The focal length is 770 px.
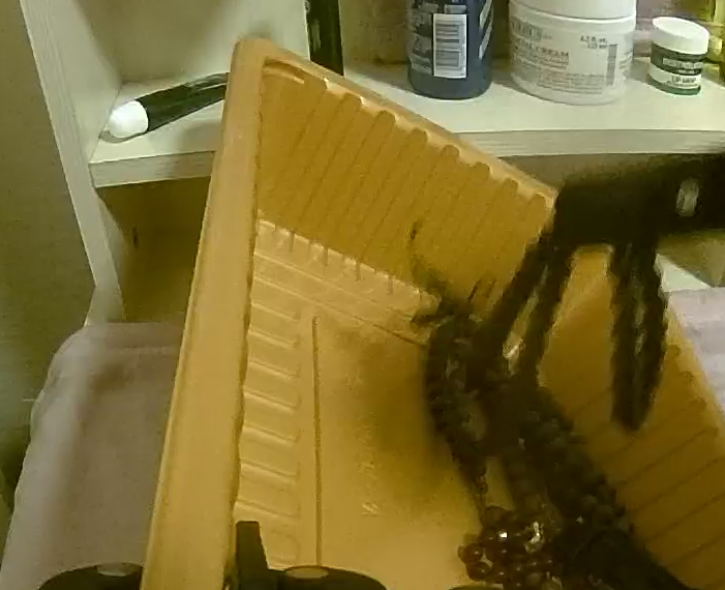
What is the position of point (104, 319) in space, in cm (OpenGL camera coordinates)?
(-12.6, -1.1, -36.3)

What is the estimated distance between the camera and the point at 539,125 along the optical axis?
0.336m

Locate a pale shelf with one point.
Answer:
[497,127]

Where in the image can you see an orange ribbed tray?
(207, 334)

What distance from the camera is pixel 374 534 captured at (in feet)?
0.703

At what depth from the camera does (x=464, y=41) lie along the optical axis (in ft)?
1.092

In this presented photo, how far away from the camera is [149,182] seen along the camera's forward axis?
0.354 meters

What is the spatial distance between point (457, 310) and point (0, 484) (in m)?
0.410

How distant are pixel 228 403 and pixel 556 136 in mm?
246

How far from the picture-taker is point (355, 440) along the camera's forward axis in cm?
24.1

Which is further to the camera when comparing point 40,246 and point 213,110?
point 40,246

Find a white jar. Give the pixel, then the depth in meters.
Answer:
[571,29], 0.327 meters

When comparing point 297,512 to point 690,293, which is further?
point 690,293

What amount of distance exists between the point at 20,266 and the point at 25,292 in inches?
0.85

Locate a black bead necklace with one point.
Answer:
(635, 334)

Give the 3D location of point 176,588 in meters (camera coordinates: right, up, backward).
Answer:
(-0.025, -0.041, -0.099)

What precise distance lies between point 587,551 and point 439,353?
97mm

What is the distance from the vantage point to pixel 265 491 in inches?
7.89

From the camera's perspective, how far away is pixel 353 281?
310 mm

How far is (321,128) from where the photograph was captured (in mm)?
291

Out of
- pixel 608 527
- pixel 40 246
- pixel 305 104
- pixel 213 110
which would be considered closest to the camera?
pixel 608 527
